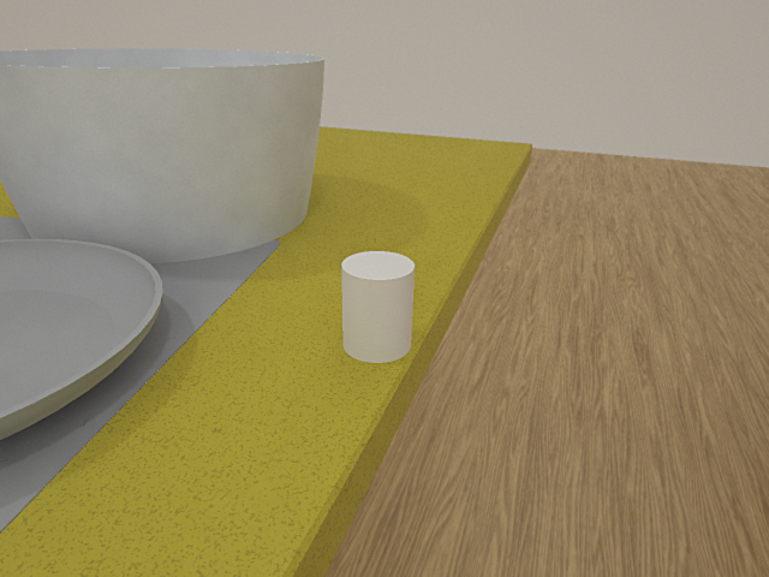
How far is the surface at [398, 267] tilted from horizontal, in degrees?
0 degrees.
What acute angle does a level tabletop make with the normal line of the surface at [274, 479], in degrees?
90 degrees.
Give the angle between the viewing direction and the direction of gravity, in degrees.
64 degrees.
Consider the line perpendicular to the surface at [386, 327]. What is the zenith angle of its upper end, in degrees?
90 degrees.
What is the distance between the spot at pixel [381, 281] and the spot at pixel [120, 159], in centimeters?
17.9 cm.
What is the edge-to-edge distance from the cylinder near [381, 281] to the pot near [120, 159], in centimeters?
12.4 cm.
